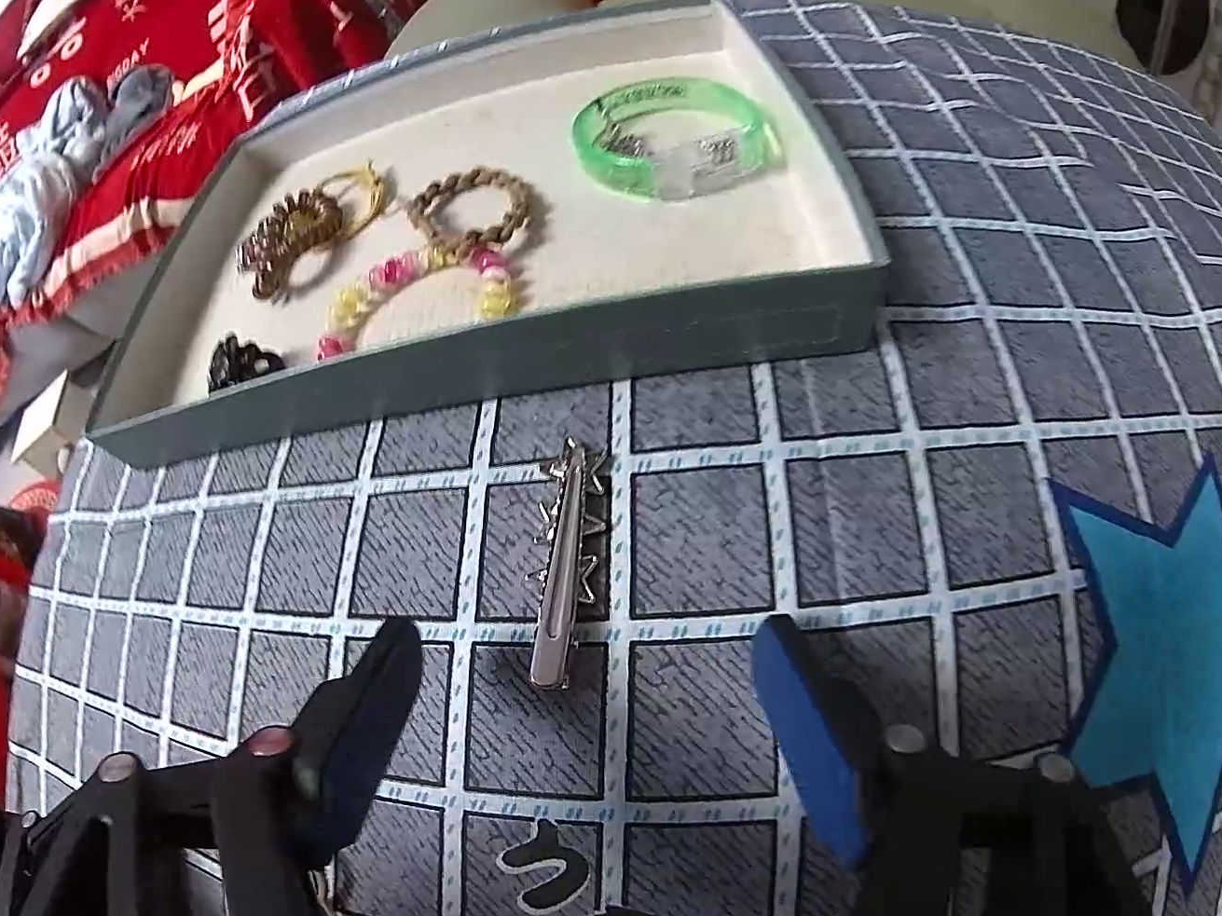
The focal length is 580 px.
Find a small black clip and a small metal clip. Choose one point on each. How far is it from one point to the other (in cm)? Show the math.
Small black clip: pixel (235, 362), depth ~ 18.1 cm
Small metal clip: pixel (566, 522), depth ~ 13.9 cm
Gap in the image plane ~ 13.6 cm
Depth gap = 18.1 - 13.9 = 4.2 cm
Total distance = sqrt(gap in the image plane**2 + depth gap**2) = sqrt(13.6**2 + 4.2**2) = 14.2 cm
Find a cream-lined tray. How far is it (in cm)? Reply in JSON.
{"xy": [680, 295], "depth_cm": 12.8}
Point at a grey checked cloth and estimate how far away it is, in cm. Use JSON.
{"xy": [778, 480], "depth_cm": 13.8}
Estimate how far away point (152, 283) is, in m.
0.21
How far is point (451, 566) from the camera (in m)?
0.15
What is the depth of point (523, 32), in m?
0.23
